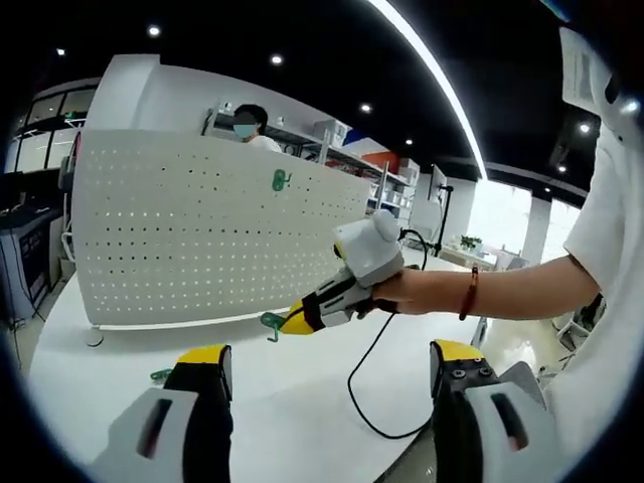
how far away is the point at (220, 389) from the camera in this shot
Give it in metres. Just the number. 0.063
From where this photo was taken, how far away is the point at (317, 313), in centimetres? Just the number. 25.4
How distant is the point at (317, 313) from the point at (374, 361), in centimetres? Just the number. 23.4
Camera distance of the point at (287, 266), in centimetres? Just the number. 49.2
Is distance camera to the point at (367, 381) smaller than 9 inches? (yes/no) No
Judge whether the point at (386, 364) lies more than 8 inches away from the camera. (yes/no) Yes
